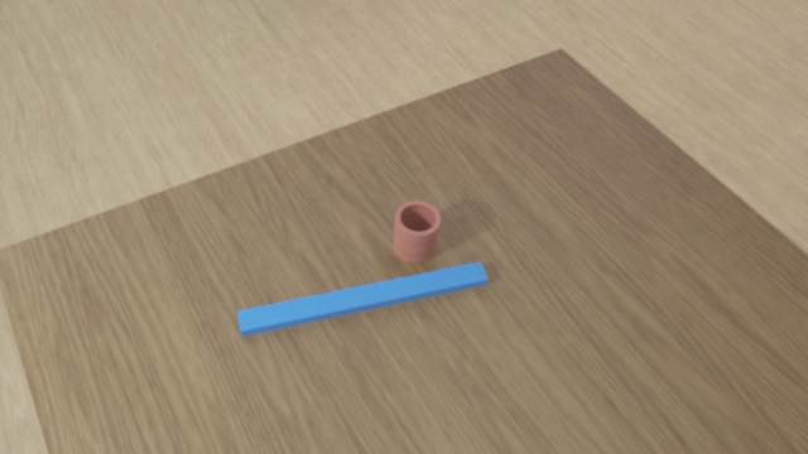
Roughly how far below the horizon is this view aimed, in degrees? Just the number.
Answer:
50
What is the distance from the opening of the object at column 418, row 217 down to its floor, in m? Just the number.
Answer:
0.038
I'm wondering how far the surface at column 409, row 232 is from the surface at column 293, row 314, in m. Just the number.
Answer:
0.136
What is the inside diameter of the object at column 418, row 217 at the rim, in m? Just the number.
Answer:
0.036
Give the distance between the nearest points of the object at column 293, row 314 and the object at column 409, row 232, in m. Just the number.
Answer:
0.021
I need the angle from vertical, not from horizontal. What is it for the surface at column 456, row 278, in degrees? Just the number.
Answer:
89
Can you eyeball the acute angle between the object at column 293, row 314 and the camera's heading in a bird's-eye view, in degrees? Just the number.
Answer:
70
